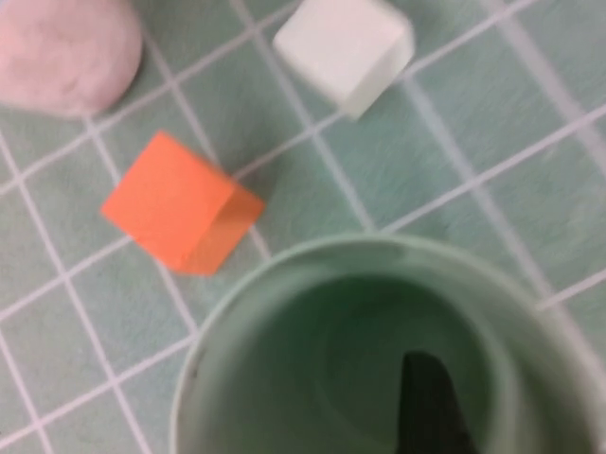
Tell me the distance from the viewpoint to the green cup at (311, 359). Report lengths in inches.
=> The camera is 8.2 in from the green cup at (311, 359).
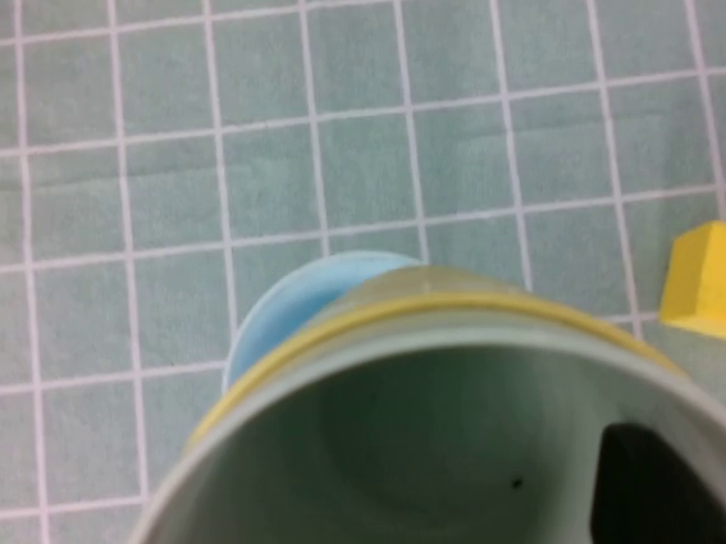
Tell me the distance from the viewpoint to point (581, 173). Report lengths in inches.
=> The camera is 12.7 in from point (581, 173).
